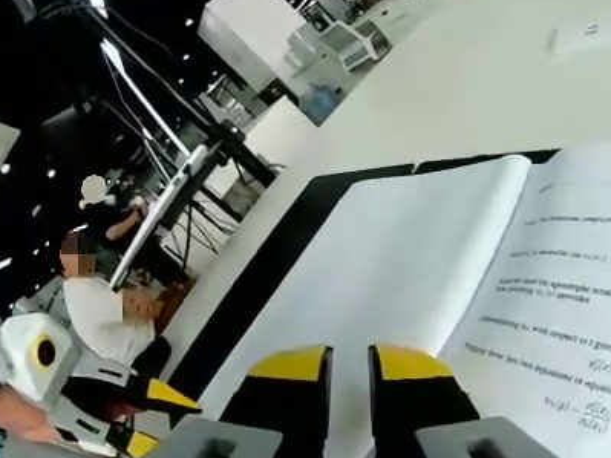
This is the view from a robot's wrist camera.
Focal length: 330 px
> Am I right that the surface at (294, 11) is closer to the camera than the surface at (428, 72), or not?
no
> How far into the scene is the surface at (111, 386), counting from the camera?
approximately 9.0 inches
> How far does the surface at (607, 74) lie from the point of view of this shot?
approximately 4.4 inches
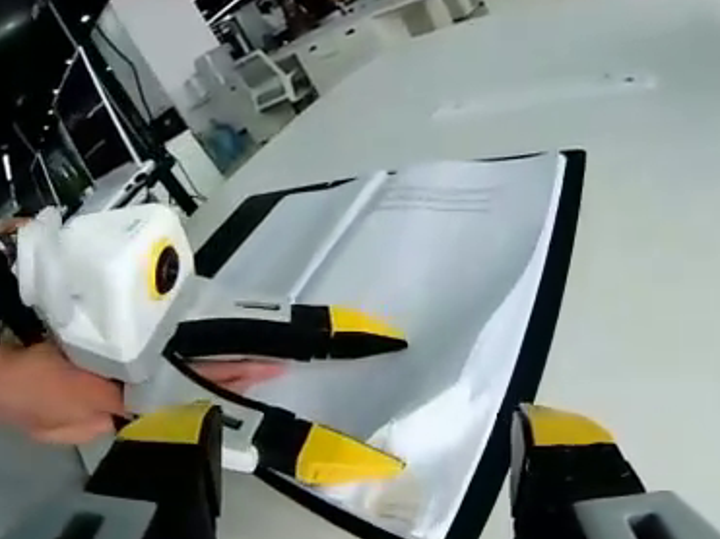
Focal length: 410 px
> Am I right that the surface at (548, 223) is closer to the camera than the surface at (189, 206), or not?
yes
> How far into the scene is the surface at (672, 78), counting from the camera?
approximately 11.9 inches
> How far does the surface at (84, 305) lie from the point of view of this shot?
approximately 5.7 inches
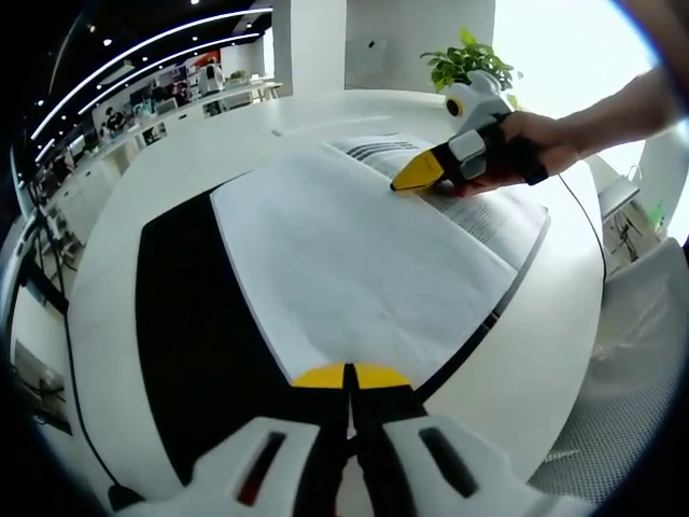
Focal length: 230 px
> Am I right that the surface at (427, 312) is closer to the camera than the surface at (371, 255), or not?
yes
> How far into the scene is the surface at (258, 324), counting from the camera?
approximately 5.4 inches
> How far does the surface at (279, 333) lie from the point of view of this shot?
approximately 5.2 inches
